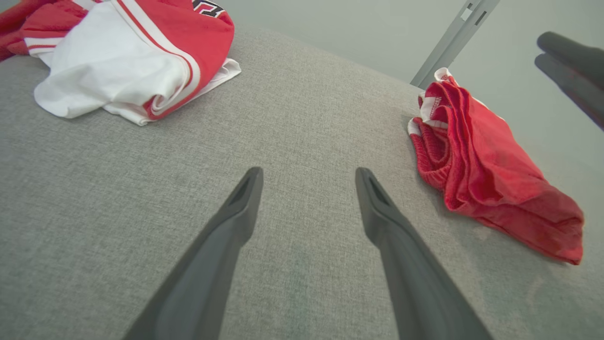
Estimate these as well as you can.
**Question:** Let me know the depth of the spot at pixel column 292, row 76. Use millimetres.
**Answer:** The estimated depth of the spot at pixel column 292, row 76 from the camera is 271 mm.

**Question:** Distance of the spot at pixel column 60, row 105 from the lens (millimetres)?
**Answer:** The distance from the camera to the spot at pixel column 60, row 105 is 151 mm.

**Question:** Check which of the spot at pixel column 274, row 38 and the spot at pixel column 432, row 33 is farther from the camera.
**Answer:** Seen from the camera, of the spot at pixel column 274, row 38 and the spot at pixel column 432, row 33 the further one is the spot at pixel column 432, row 33.

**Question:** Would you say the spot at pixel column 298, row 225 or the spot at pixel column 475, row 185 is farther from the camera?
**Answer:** From the camera's viewpoint, the farther of the spot at pixel column 298, row 225 and the spot at pixel column 475, row 185 is the spot at pixel column 475, row 185.

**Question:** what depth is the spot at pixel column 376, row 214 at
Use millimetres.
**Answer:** The camera is separated from the spot at pixel column 376, row 214 by 78 mm.

